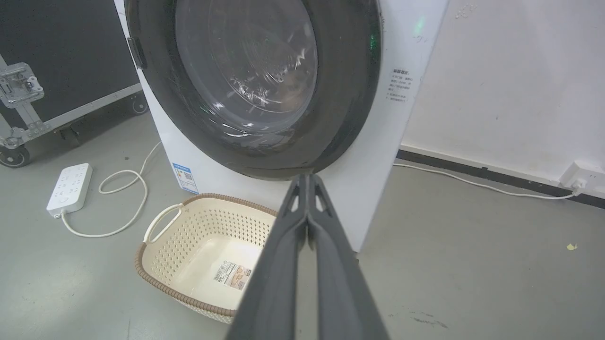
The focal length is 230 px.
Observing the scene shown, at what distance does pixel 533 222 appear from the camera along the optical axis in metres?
0.75

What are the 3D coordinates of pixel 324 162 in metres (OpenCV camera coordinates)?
(0.042, -0.012, 0.420)

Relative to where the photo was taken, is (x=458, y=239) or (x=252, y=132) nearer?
(x=252, y=132)

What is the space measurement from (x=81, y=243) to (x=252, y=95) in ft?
2.18

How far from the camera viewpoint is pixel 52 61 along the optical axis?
0.81 m

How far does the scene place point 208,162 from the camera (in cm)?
63.7

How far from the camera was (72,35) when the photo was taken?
2.772 ft

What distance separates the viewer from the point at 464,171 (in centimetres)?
92.7

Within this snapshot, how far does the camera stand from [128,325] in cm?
49.1

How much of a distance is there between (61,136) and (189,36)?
95.2cm

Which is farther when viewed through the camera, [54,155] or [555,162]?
[54,155]

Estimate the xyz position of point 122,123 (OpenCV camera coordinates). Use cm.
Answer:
(-94.6, -24.2, 120.4)

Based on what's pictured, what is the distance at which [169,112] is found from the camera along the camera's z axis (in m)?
0.53

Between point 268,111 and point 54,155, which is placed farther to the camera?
point 54,155

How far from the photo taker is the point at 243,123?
53.0cm

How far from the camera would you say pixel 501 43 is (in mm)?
670

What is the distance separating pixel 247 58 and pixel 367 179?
1.114 feet

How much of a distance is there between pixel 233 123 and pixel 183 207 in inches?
9.64

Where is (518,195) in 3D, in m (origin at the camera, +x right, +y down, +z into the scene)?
(0.828, 0.101, 0.850)

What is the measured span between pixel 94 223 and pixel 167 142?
1.187 feet

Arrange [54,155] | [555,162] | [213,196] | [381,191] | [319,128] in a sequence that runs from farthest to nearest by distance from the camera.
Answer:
[54,155], [555,162], [213,196], [381,191], [319,128]

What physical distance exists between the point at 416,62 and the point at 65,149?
1405 mm

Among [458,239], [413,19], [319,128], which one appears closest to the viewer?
[413,19]
